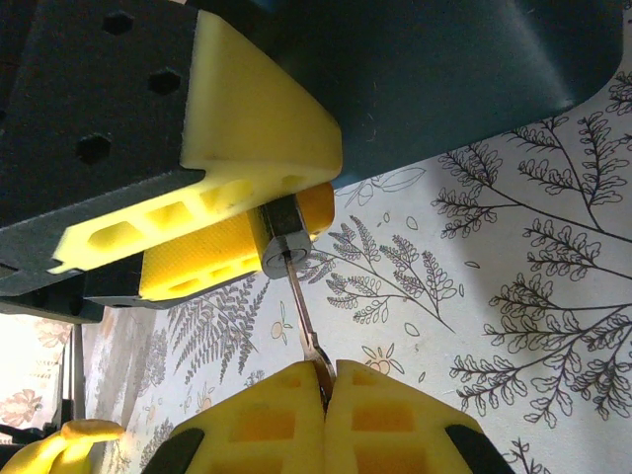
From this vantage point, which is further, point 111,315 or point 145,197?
point 111,315

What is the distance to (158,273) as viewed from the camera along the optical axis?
0.104m

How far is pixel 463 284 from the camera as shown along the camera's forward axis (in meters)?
0.111

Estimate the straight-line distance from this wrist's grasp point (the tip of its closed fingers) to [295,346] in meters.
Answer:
0.071

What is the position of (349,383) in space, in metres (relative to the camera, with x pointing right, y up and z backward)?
(0.006, -0.030, -0.080)

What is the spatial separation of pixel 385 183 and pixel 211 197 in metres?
0.093

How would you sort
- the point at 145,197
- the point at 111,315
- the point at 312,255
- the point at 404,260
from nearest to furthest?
the point at 145,197, the point at 404,260, the point at 312,255, the point at 111,315

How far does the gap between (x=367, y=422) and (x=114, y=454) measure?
298 mm

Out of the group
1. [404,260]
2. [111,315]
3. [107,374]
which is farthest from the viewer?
[111,315]

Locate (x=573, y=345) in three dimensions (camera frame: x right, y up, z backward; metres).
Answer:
(0.057, -0.024, -0.085)

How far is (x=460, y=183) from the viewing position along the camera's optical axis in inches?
4.92

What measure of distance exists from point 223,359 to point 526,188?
16.7 cm

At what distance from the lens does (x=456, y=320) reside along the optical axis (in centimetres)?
10.9

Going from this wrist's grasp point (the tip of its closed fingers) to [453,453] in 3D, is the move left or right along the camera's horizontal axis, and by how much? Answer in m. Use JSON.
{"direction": "right", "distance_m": 0.019}

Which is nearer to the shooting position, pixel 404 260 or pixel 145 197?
pixel 145 197

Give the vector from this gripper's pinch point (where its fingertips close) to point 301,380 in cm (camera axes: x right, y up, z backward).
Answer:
(-0.5, 0.5, 1.3)

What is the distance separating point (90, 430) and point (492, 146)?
30.0 cm

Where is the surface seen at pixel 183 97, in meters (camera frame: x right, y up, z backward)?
(-0.025, 0.025, -0.069)

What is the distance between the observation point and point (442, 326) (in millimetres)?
112

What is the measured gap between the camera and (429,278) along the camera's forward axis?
0.122 m

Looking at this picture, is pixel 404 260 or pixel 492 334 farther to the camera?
pixel 404 260

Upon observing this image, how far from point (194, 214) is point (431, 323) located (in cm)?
7.6

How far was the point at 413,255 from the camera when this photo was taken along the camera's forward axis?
130 millimetres

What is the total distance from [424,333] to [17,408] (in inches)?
30.71

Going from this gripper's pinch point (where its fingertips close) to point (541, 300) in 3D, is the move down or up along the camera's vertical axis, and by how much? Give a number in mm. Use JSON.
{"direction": "up", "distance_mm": 20}

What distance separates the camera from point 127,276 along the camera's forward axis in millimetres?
102

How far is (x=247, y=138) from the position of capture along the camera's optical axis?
73 millimetres
